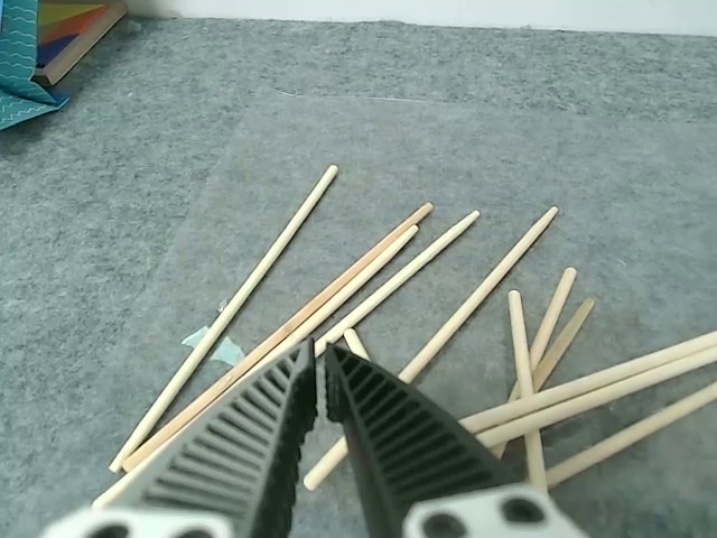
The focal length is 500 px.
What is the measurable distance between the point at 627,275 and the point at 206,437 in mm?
221

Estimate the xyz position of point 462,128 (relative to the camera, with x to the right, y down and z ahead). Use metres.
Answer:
(0.066, -0.089, 0.318)

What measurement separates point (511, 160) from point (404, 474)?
0.248m

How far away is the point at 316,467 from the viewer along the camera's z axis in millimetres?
197

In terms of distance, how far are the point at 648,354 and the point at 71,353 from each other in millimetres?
259

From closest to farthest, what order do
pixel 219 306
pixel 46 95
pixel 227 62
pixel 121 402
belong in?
pixel 121 402 < pixel 219 306 < pixel 46 95 < pixel 227 62

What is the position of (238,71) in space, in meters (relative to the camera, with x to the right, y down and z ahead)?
(-0.087, -0.146, 0.373)

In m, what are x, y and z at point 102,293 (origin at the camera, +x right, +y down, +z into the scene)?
(-0.129, 0.012, 0.257)

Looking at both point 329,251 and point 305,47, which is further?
point 305,47

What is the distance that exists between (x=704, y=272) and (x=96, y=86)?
0.402 metres

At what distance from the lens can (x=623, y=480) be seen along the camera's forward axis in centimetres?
19.0

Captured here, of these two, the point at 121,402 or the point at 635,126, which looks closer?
the point at 121,402

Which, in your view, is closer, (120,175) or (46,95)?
(120,175)

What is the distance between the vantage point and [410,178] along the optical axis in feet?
0.963

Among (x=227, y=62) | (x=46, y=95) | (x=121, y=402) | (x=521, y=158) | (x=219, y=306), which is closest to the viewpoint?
(x=121, y=402)

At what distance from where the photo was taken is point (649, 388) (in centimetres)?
21.1

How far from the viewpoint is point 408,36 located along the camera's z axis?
1.272 feet

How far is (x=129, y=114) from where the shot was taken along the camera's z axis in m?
0.348

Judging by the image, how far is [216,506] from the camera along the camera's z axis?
0.255ft

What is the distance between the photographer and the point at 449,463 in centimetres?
8.6

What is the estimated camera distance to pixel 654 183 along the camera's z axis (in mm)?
280

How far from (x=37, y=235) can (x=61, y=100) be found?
0.126m

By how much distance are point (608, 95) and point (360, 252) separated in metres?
0.203
